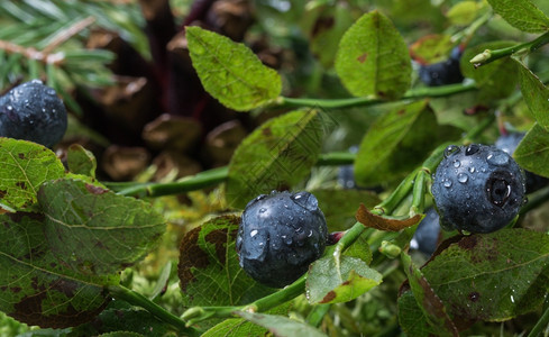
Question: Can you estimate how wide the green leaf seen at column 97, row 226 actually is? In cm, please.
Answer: 0.8 cm

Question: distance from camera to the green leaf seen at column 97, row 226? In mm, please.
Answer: 85 mm

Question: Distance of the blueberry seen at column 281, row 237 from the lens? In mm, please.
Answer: 85 mm

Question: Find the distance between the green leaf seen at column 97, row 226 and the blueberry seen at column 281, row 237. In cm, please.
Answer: 1.7 cm

